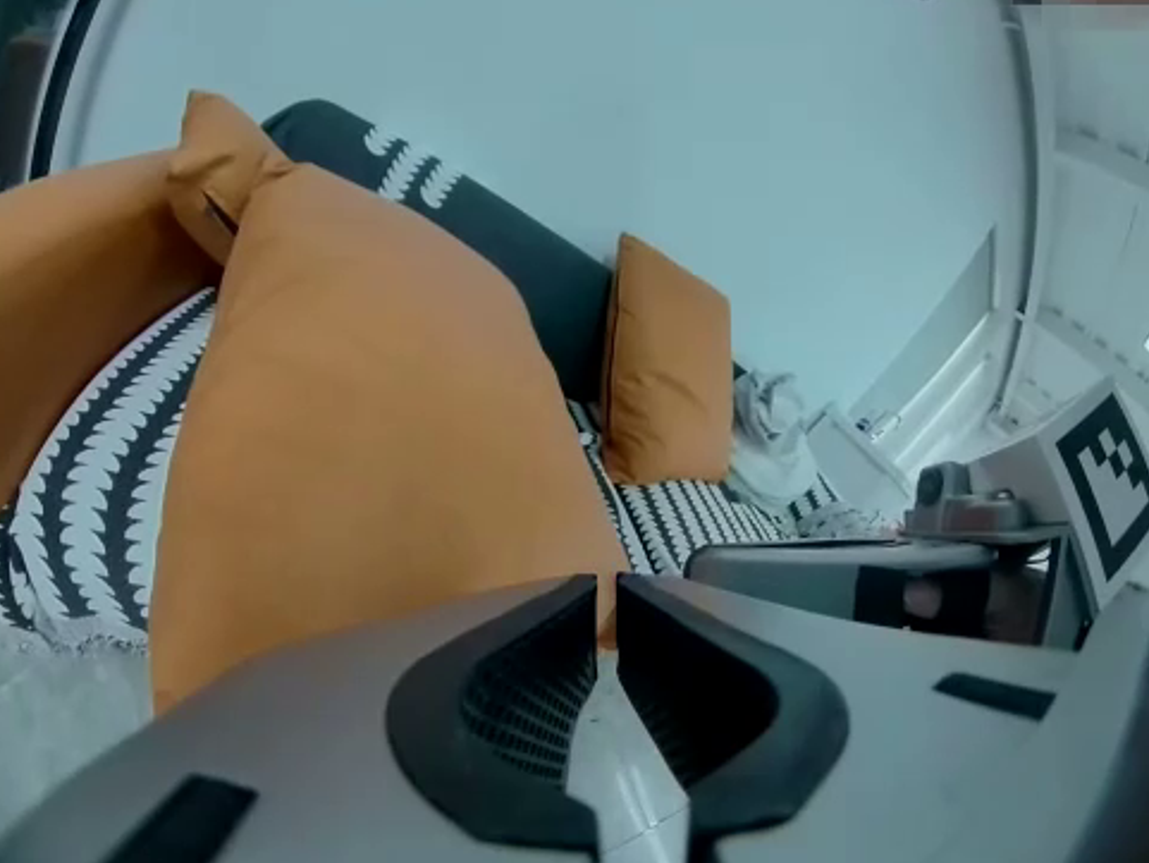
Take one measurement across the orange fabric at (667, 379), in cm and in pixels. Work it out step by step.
Actual span ≈ 48.7 cm
Edge pixels: (667, 259), (667, 479)
Span in the image = 479 - 259 = 220 px
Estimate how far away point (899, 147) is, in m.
0.891
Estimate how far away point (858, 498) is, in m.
1.399
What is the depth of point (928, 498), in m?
0.136
